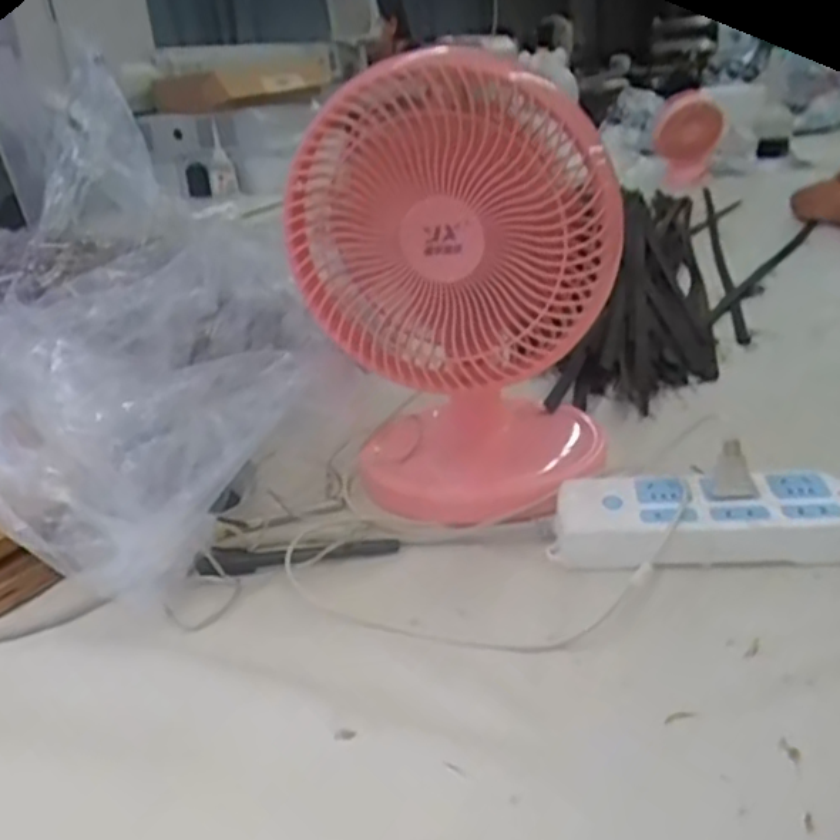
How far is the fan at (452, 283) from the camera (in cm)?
60.0
